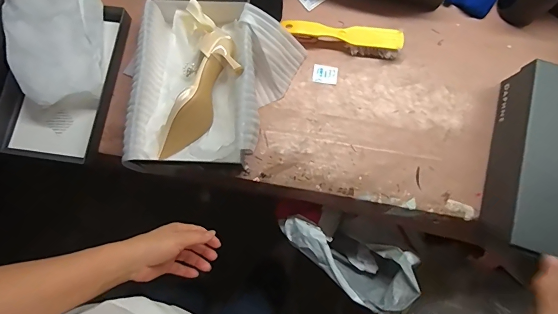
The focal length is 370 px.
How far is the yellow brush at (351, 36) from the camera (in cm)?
68.8
